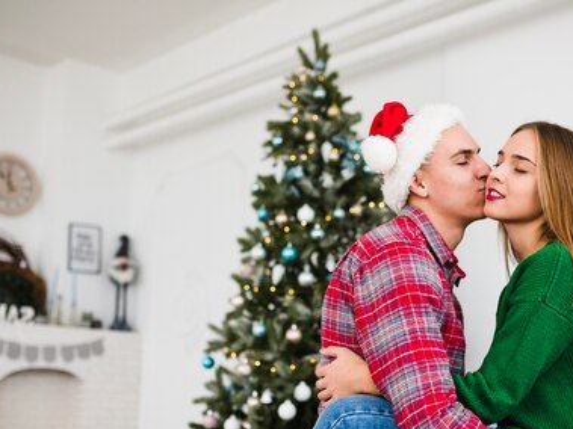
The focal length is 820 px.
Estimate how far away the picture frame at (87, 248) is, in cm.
575.0
